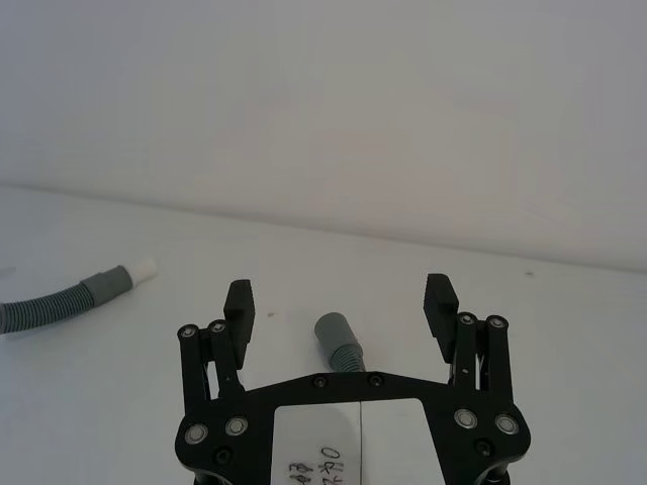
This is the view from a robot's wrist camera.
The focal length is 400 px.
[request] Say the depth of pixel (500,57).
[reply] 33.5 centimeters.
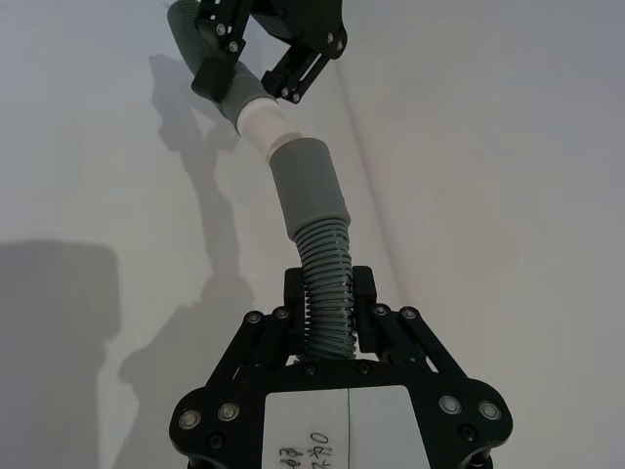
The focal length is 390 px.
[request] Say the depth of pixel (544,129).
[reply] 42.9 centimeters.
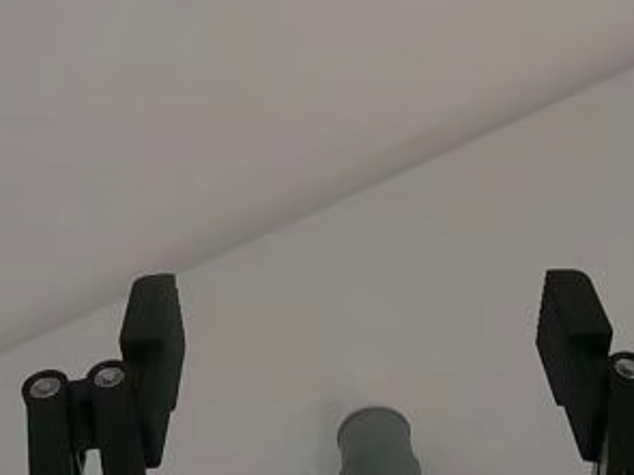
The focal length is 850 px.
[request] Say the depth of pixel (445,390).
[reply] 32.6 centimeters.
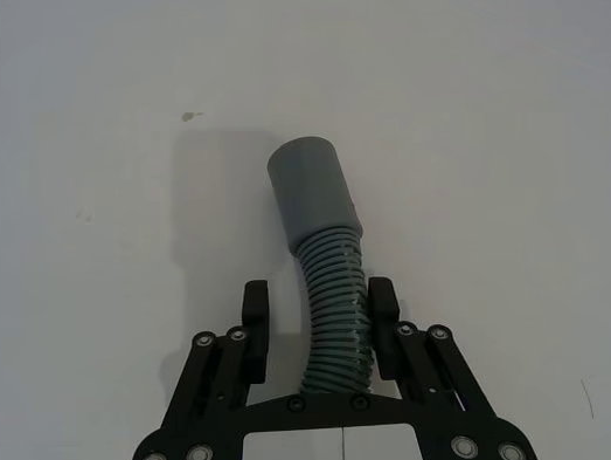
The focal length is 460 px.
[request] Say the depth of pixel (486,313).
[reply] 17.2 centimeters.
